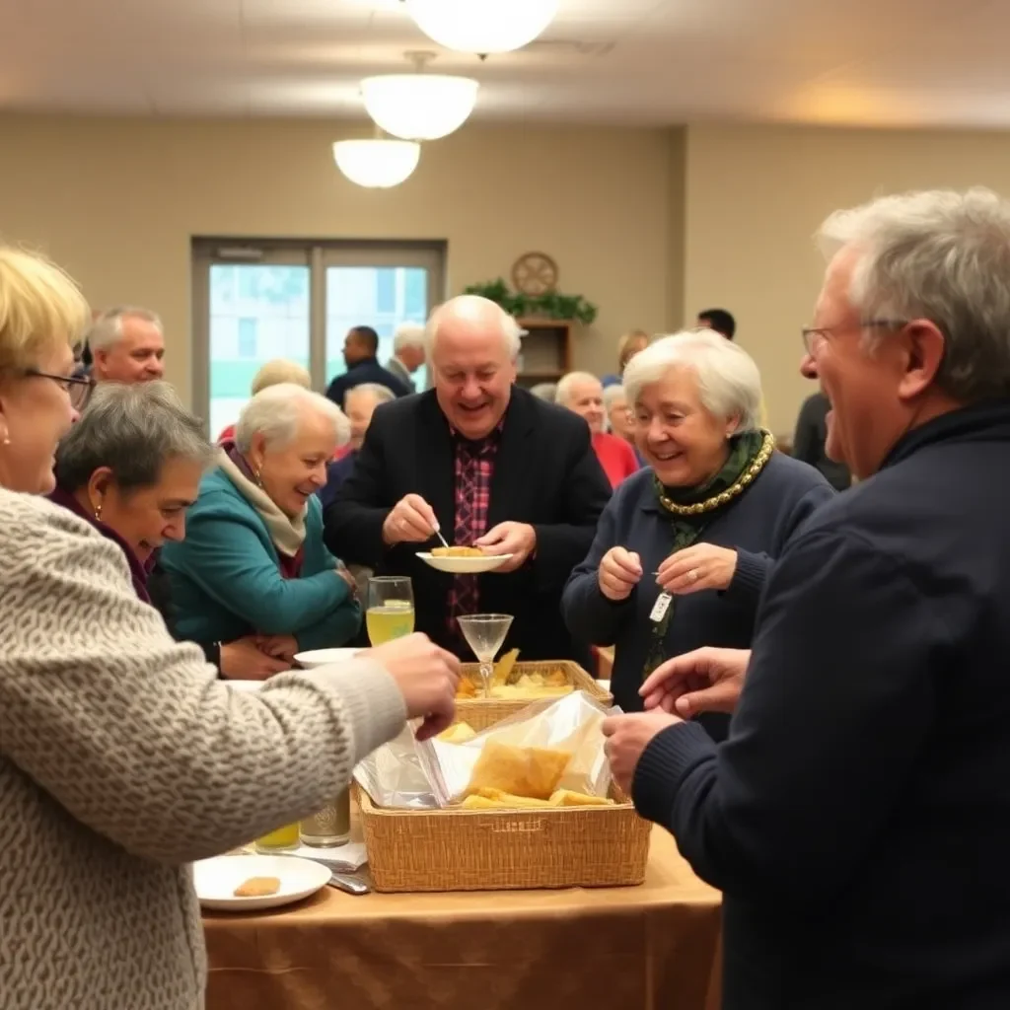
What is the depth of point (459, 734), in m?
2.213
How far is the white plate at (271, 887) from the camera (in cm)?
189.7
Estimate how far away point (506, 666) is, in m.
2.791
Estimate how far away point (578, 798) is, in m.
1.939
